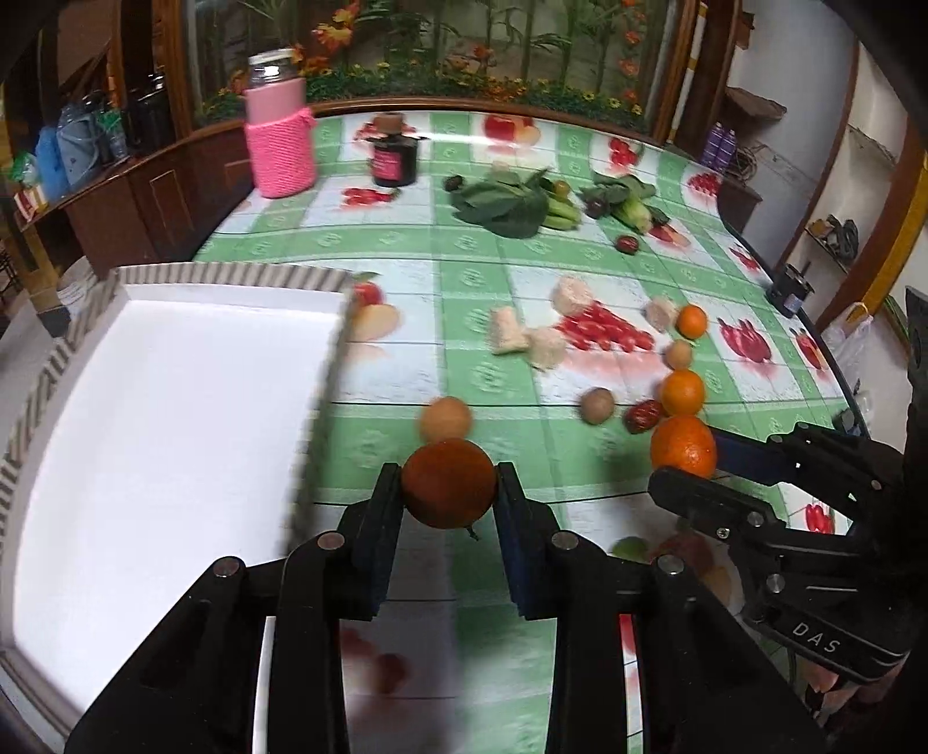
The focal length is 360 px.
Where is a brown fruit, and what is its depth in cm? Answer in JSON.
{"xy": [445, 418], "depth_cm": 17.3}
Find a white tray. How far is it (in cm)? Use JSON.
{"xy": [145, 406], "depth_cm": 16.8}
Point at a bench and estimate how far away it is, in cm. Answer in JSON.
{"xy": [464, 278], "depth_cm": 27.3}
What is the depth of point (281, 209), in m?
0.338
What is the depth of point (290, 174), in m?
0.335
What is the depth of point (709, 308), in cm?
29.6
